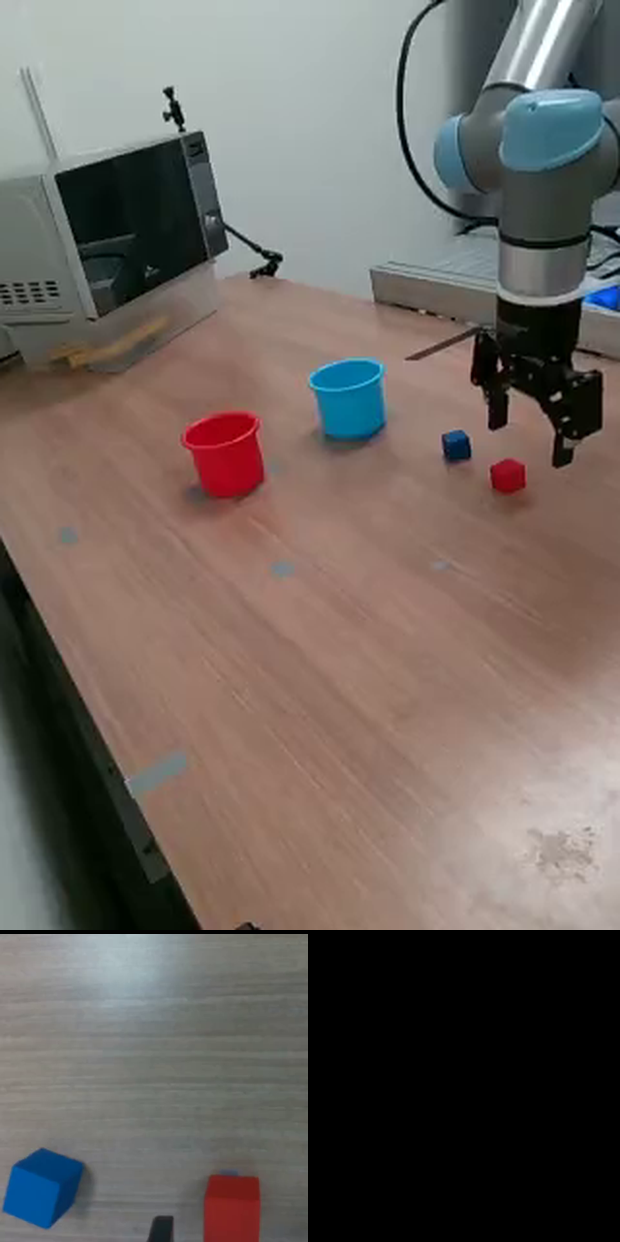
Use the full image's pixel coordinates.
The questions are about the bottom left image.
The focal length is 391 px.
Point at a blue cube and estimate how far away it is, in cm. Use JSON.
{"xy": [42, 1187], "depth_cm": 18.5}
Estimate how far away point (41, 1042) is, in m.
0.200
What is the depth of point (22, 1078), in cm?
20.4
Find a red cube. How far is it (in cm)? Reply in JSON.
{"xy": [232, 1206], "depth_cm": 17.7}
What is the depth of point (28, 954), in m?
0.192
